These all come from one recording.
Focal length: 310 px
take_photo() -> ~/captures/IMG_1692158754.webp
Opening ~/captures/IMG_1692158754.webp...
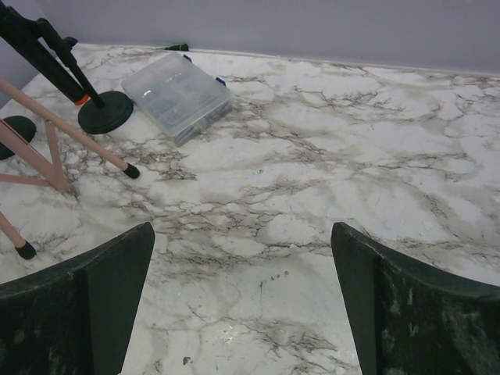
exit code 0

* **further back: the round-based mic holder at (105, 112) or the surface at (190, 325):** the round-based mic holder at (105, 112)
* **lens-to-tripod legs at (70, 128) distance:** 0.414 metres
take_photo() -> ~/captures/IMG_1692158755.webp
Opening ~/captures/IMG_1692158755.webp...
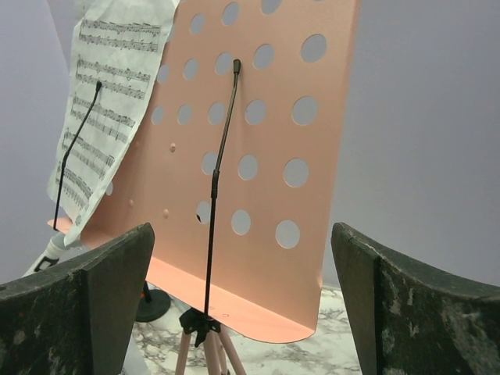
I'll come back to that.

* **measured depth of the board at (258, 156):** 0.229 metres
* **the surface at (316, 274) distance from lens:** 0.196 metres
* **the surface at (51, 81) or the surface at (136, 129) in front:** the surface at (136, 129)
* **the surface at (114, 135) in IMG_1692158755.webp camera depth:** 0.358 metres
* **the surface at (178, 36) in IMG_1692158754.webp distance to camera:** 0.704 metres
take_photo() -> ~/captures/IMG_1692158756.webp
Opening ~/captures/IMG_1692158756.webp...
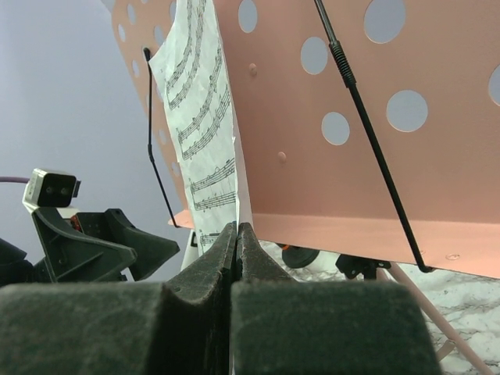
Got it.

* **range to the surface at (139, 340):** 0.031 metres
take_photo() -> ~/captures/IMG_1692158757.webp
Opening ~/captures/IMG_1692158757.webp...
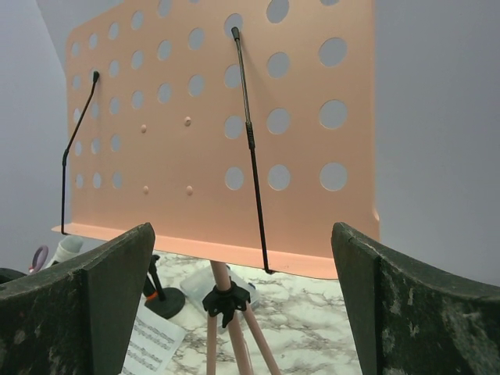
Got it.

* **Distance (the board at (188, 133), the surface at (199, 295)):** 0.622 metres
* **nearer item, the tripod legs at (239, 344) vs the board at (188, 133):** the board
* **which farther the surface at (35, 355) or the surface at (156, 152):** the surface at (156, 152)
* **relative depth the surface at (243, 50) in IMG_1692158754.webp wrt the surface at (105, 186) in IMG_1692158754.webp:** 0.160 metres
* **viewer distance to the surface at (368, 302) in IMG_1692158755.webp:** 0.102 metres
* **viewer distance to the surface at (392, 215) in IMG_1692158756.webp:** 0.168 metres
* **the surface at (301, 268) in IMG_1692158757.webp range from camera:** 0.201 metres
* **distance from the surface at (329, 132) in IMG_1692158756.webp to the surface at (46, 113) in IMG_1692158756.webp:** 0.778 metres
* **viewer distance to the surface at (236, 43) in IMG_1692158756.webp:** 0.211 metres
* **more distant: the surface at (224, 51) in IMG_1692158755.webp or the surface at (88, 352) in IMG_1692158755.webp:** the surface at (224, 51) in IMG_1692158755.webp
